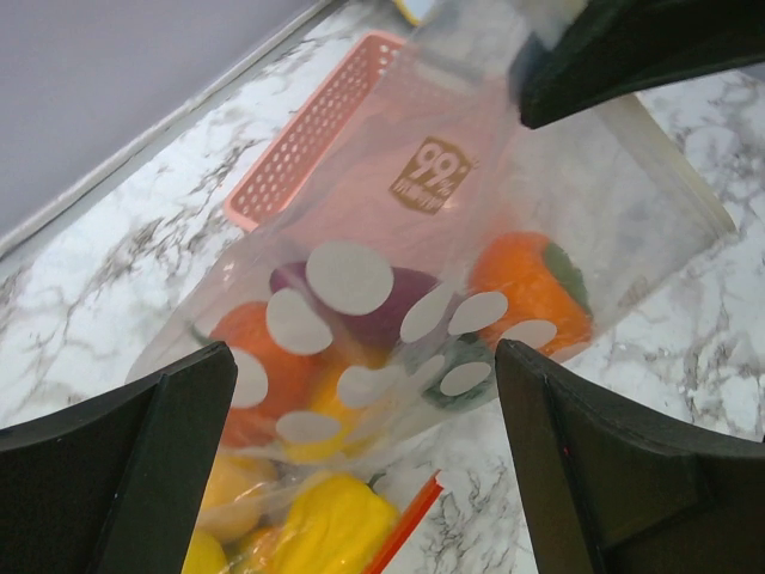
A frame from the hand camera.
> Left or right: which way must the jaws travel to line up with the pink perforated basket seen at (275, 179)?
Left.
> How far must I push the gripper forward so the fingertips line up with the pink perforated basket?
Approximately 32.3 cm.
